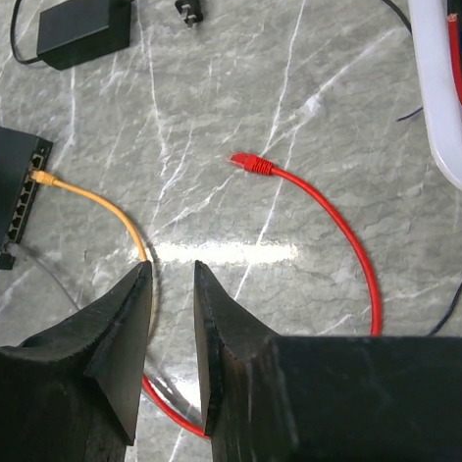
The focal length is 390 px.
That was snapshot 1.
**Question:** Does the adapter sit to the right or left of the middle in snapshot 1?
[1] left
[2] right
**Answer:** 1

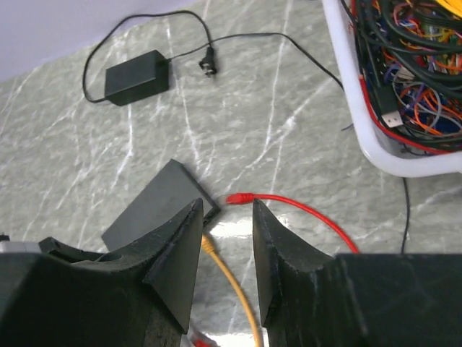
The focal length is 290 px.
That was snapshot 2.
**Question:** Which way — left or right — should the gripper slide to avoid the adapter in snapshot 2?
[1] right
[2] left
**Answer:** 1

